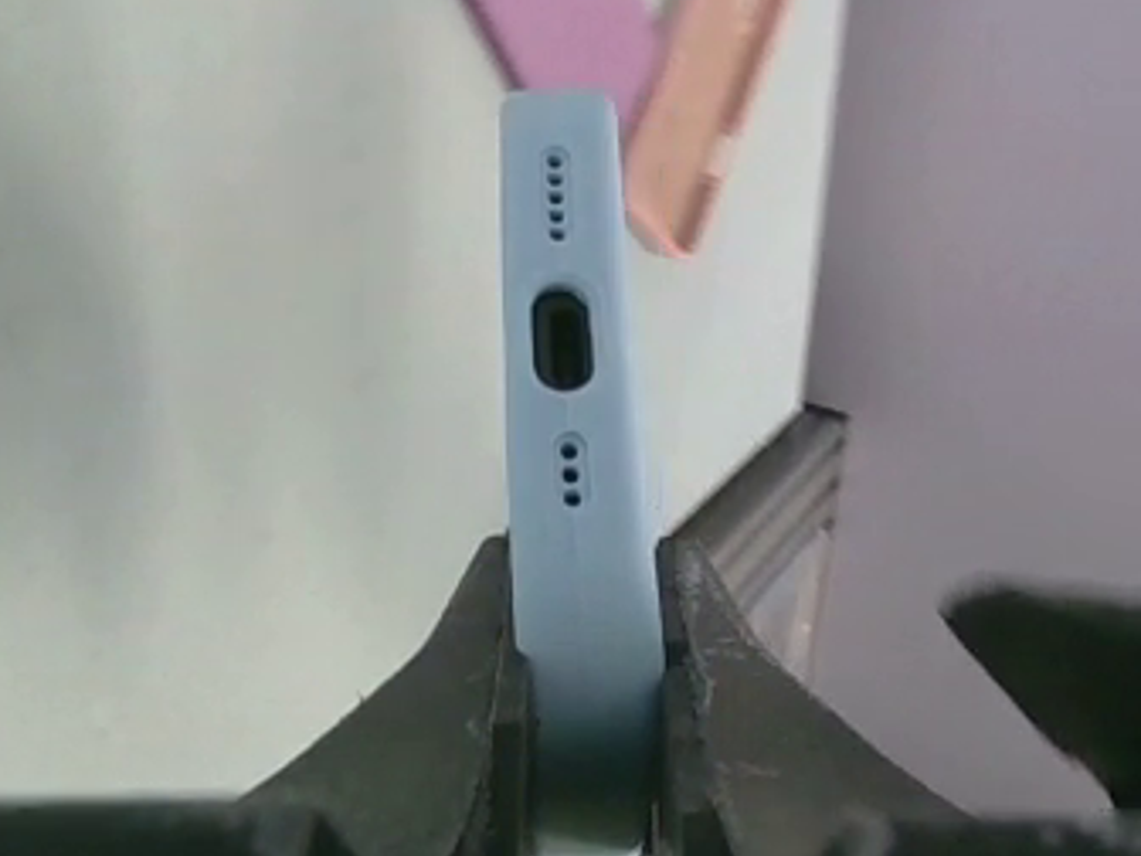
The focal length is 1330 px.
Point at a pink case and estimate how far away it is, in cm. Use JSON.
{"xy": [555, 1], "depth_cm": 41.9}
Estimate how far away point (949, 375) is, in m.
0.80
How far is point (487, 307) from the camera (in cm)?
44.1
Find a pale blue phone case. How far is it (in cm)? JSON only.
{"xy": [578, 487], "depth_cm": 11.4}
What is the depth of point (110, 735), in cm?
33.3
